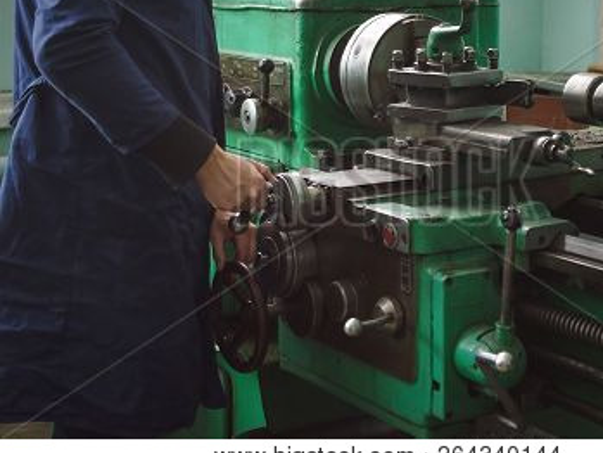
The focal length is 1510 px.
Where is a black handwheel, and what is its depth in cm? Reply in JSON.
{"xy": [239, 317], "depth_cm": 291.2}
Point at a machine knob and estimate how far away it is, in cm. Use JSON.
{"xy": [379, 320], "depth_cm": 269.0}
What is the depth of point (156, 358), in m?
2.81
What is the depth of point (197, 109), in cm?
283.1
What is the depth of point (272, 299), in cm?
291.0
